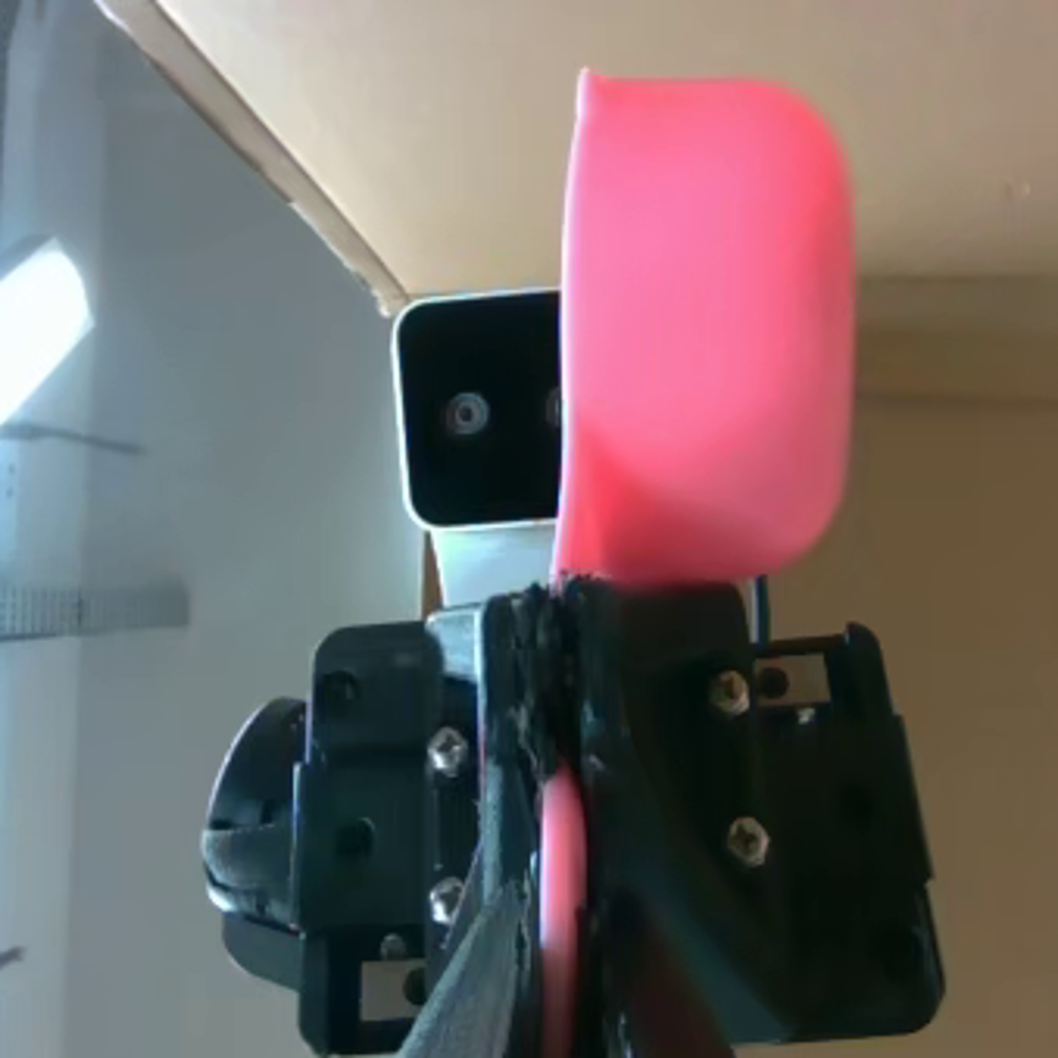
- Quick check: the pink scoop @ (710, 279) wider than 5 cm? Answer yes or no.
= No.
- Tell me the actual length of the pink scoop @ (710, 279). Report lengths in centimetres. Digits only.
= 6.1
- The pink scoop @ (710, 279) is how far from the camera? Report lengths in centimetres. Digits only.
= 11.7
